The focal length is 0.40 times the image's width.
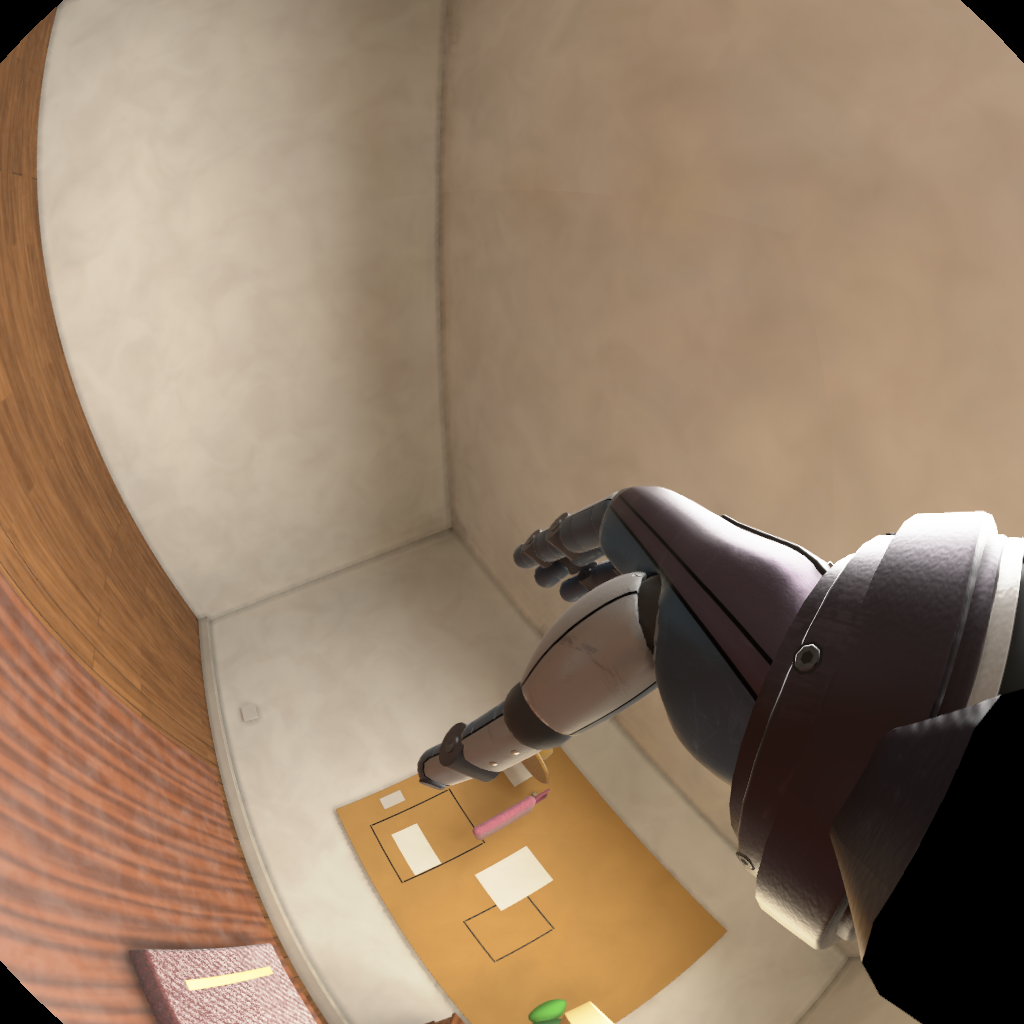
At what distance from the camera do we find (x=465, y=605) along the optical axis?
3372 mm

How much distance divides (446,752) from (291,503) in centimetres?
334.2

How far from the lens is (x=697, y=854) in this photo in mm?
1765

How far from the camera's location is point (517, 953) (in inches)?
51.58

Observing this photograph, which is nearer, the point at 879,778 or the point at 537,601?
the point at 879,778

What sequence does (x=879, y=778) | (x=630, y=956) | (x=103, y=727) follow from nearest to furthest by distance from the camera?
(x=879, y=778) < (x=103, y=727) < (x=630, y=956)

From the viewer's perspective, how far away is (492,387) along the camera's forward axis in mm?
2530

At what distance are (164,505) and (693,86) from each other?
3.77 meters

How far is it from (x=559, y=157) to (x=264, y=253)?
1.81 meters

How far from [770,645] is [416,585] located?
3632 mm

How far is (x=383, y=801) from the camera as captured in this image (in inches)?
79.80

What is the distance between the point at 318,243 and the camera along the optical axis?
2.01 metres

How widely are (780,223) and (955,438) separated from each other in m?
0.77

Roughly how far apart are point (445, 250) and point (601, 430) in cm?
177.8

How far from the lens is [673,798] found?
2100 mm

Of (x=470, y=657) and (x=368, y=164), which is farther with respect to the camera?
(x=470, y=657)

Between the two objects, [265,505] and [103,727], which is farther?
[265,505]

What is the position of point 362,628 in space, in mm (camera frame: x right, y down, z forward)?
(-1224, 954, 3118)

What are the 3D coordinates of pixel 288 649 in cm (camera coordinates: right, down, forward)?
(-182.4, 112.2, 287.9)

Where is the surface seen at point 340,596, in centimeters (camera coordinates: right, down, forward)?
(-151.4, 74.6, 335.7)

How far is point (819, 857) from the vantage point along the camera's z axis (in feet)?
0.07

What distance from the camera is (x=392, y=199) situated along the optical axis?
2.08 meters

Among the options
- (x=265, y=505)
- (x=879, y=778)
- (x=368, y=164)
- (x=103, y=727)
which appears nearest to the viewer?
(x=879, y=778)
